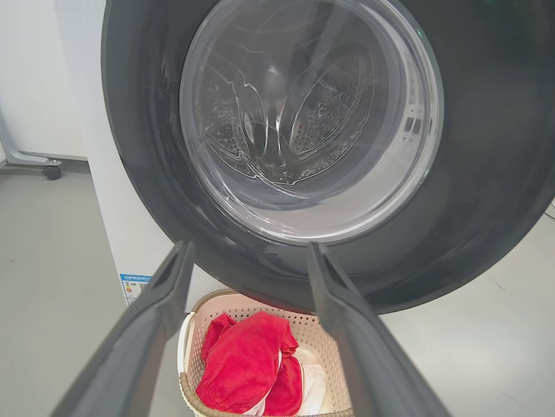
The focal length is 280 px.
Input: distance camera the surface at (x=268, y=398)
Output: 432 mm
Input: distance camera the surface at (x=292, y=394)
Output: 442 mm
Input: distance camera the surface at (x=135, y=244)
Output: 481 mm
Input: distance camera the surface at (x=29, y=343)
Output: 451 mm
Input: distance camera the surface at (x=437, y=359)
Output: 663 mm
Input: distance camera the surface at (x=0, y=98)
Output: 853 mm
